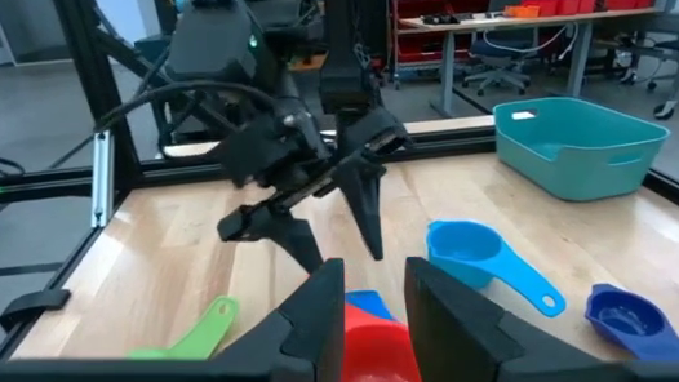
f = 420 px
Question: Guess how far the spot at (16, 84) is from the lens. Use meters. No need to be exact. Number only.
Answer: 4.94

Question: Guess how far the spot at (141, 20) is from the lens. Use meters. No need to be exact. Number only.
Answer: 4.83

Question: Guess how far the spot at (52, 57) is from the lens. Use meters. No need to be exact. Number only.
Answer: 5.16

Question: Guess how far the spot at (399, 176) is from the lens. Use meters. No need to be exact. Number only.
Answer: 0.61

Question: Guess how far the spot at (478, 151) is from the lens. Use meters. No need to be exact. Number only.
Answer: 0.67

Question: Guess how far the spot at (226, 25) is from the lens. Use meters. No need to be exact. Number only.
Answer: 0.28

